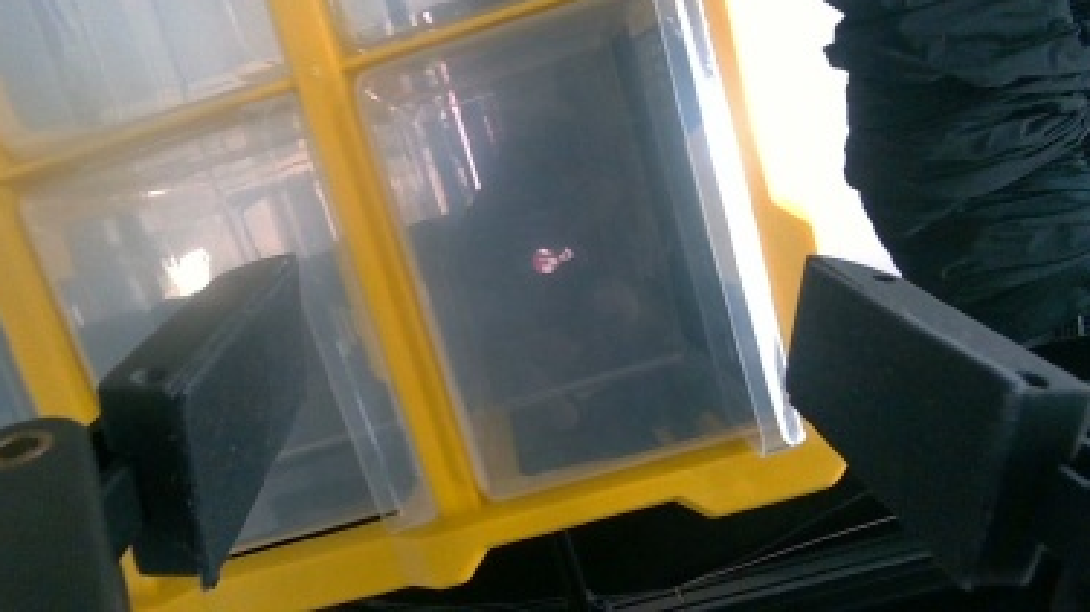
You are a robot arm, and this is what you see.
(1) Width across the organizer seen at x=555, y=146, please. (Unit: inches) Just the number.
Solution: 3.2
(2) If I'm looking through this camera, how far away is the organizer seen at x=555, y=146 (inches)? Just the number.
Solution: 6.1
